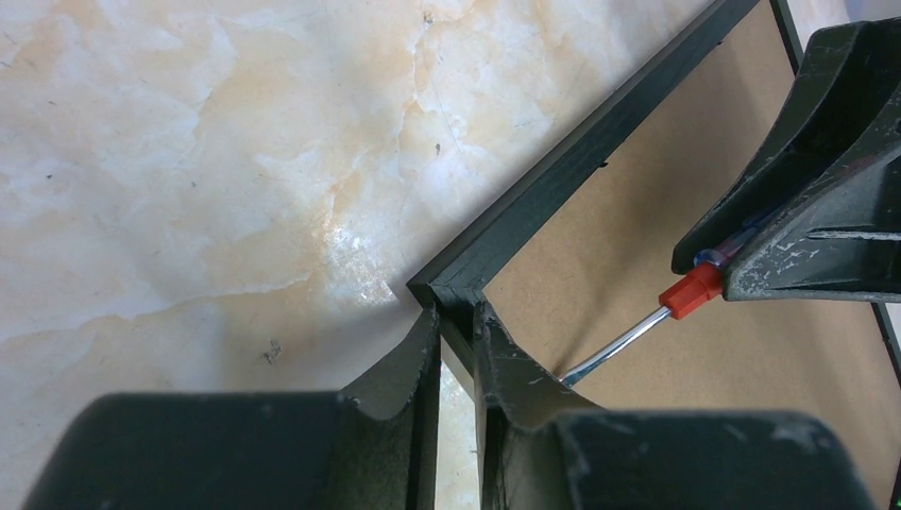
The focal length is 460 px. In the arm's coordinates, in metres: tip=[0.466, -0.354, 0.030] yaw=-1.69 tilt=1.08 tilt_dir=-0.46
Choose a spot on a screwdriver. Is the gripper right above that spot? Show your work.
Screwdriver: pixel (696, 289)
Where the gripper would land: (453, 314)
Offset right in the image ≈ 0.087 m
Offset up in the image ≈ 0.009 m
Image right, in the arm's axes = (cos(yaw), sin(yaw)) = (cos(-1.69), sin(-1.69)) = (-0.119, -0.993)
Image up, in the arm's axes = (-sin(yaw), cos(yaw)) = (0.993, -0.119)
Move = offset right · image right + offset up · image up = 0.087 · (-0.119, -0.993) + 0.009 · (0.993, -0.119) = (-0.001, -0.087) m
Goal = tip + move = (0.466, -0.354) + (-0.001, -0.087) = (0.465, -0.441) m
Distance to move = √((-0.001)² + (-0.087)²) = 0.087 m
Lined up (within 0.02 m)? 0.087 ≥ 0.02, so no
